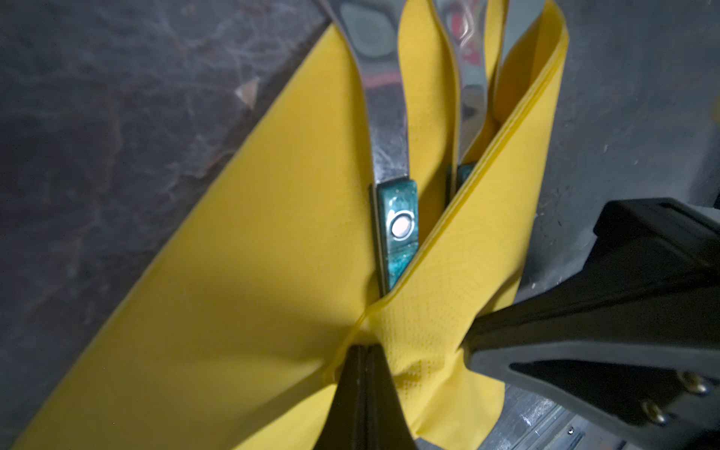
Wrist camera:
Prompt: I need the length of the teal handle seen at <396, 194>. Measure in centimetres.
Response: 2.9

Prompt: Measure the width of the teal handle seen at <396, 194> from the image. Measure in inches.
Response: 0.5

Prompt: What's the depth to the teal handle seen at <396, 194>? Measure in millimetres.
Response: 70

